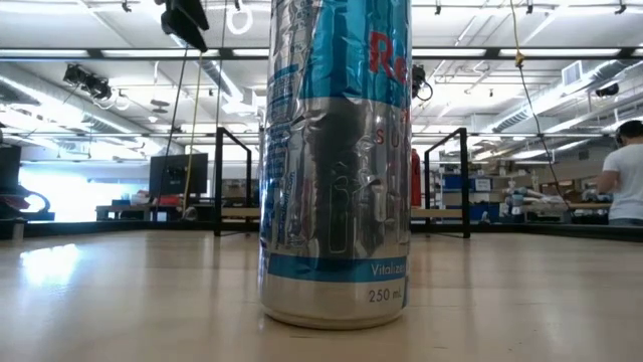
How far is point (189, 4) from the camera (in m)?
0.47
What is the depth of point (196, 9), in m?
0.48
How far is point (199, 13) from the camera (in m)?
0.48
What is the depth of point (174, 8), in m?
0.55
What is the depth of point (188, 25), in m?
0.55
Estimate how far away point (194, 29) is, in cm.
55.4
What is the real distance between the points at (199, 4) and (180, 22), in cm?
9.0
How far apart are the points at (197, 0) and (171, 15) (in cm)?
10.0
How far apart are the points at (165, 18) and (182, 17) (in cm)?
2.9
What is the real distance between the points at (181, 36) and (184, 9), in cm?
8.6
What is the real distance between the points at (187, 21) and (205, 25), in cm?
9.3
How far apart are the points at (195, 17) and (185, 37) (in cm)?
7.7
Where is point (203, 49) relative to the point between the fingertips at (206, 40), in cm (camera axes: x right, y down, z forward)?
-1.5, 0.3, 2.8
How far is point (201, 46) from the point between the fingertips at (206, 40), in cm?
3.3
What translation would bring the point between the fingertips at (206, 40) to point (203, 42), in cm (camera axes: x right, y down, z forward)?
-1.5, -0.9, 2.9
